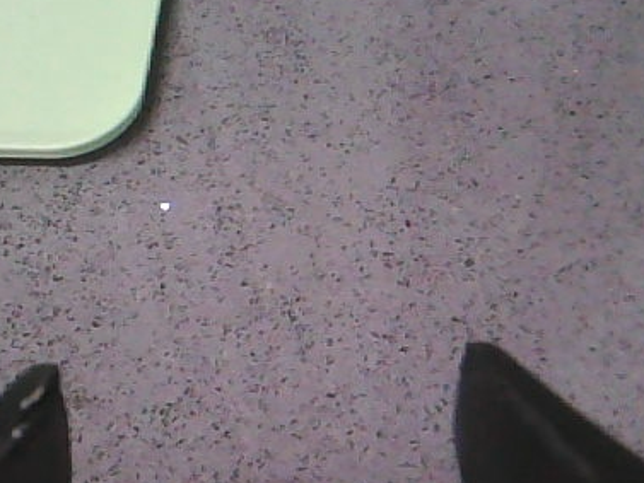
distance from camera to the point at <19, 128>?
0.341m
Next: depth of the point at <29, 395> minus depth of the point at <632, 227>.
-0.221m
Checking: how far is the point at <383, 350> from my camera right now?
0.293m
